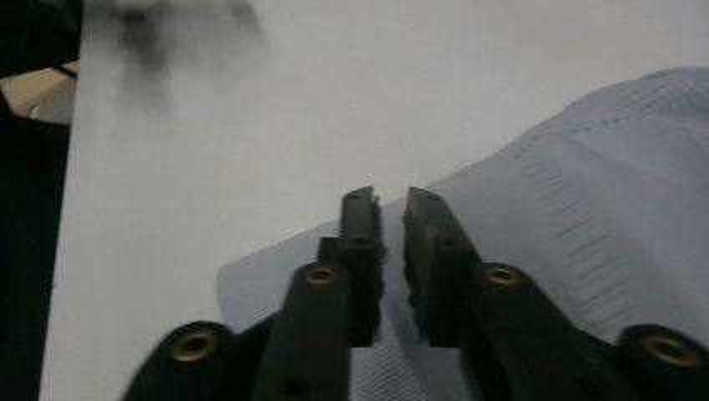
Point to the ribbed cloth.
(586,209)
